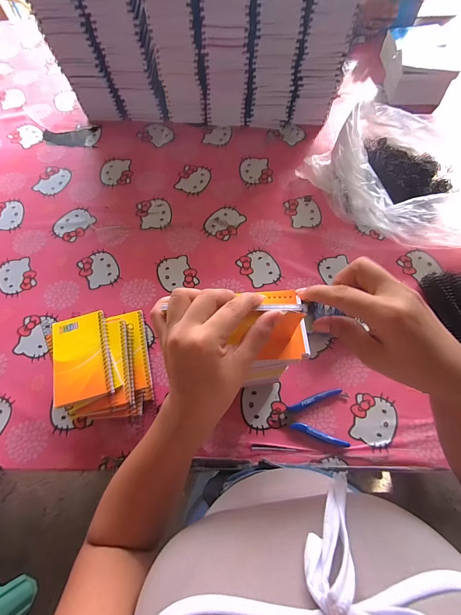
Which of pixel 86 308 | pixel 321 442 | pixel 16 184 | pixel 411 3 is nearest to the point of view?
pixel 321 442

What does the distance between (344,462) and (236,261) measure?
1.305 ft

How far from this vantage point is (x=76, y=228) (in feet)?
2.114

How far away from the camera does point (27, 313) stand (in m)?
0.572

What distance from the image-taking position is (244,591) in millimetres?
195

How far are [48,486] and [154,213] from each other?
1.262 m

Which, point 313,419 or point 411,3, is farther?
point 411,3

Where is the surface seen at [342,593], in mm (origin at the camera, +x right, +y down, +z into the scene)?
(64, 163, 172)

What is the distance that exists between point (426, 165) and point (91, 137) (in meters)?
0.777

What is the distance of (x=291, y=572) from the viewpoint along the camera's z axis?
0.657ft

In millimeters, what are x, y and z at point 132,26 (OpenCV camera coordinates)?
(-190, -545, 585)

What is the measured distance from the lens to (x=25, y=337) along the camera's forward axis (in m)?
0.555

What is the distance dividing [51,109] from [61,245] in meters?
0.434

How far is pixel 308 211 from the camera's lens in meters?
0.652

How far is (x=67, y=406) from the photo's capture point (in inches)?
17.32

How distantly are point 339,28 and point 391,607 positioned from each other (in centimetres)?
81.9

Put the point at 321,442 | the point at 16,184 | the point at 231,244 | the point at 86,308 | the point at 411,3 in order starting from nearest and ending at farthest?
the point at 321,442, the point at 86,308, the point at 231,244, the point at 16,184, the point at 411,3

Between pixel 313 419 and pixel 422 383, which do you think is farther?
pixel 313 419

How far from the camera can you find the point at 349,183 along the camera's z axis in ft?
1.952

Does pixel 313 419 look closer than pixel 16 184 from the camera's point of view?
Yes

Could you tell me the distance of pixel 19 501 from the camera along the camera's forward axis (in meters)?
1.232

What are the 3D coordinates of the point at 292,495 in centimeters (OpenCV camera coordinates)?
(6.6, 19.8, 31.9)

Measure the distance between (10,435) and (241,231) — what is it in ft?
1.809
